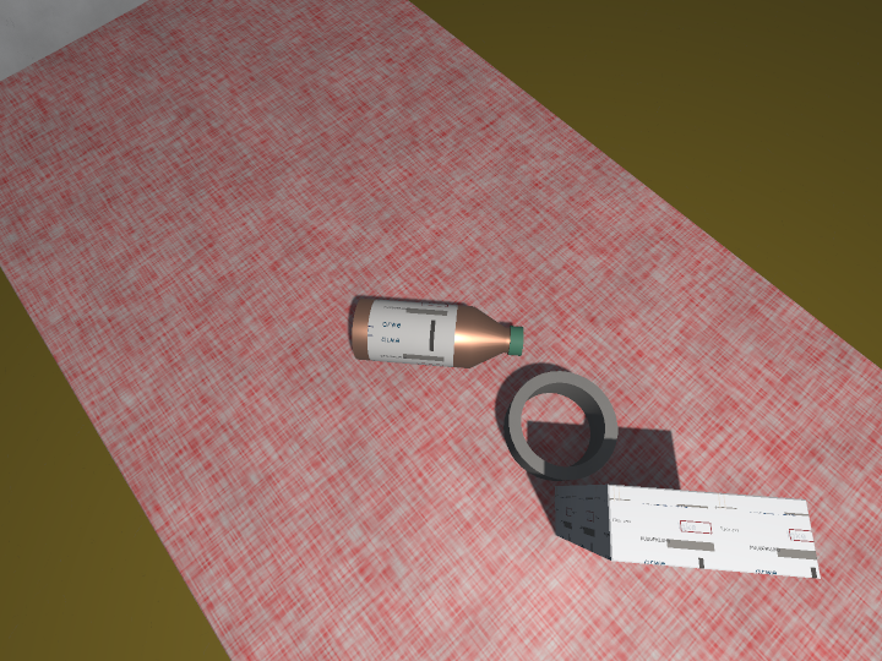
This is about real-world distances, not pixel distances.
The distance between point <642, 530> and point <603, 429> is 14 cm.
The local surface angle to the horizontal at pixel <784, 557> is 0°.
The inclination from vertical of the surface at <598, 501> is 0°.
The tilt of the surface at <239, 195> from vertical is 90°.
